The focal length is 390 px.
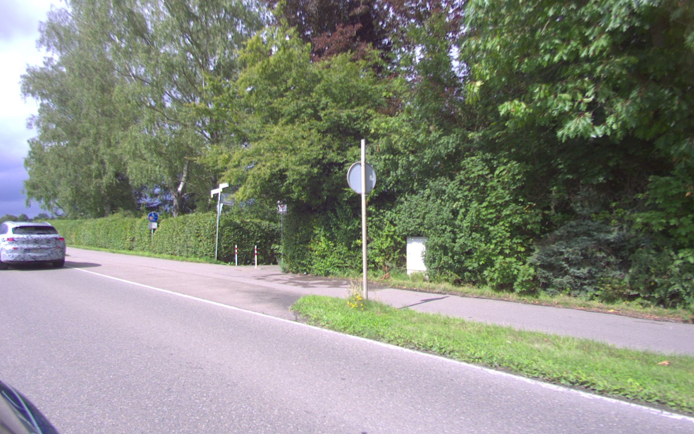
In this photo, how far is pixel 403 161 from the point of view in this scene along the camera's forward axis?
10673 millimetres

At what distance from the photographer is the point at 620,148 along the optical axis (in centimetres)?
846

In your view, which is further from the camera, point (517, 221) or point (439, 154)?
point (439, 154)

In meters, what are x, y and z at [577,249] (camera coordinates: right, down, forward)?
(5.02, 0.68, 8.62)

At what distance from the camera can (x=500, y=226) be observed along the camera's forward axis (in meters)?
9.54

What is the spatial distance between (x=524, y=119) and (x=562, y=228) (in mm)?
3288

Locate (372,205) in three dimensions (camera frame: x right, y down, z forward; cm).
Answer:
(81, -36, 1238)

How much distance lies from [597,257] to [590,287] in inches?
26.6

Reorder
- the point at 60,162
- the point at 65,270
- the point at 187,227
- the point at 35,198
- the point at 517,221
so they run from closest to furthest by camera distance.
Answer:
the point at 517,221 → the point at 65,270 → the point at 187,227 → the point at 60,162 → the point at 35,198

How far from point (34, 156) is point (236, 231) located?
3151 centimetres

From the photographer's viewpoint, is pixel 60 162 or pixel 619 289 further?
pixel 60 162

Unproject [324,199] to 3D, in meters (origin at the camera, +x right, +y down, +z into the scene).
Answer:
(-0.68, -0.51, 11.77)

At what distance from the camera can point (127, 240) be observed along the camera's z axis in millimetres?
25614

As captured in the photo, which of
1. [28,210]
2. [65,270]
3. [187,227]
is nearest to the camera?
[65,270]

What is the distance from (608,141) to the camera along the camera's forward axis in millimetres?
8882

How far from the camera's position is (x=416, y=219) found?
36.5 feet

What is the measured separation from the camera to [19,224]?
1207 centimetres

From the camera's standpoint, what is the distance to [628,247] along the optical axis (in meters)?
8.37

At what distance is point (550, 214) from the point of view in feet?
32.6

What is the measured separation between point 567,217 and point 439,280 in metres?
3.45

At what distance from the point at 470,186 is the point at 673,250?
14.1 feet

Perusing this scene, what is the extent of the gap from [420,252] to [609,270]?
179 inches

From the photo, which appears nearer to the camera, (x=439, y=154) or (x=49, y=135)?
(x=439, y=154)
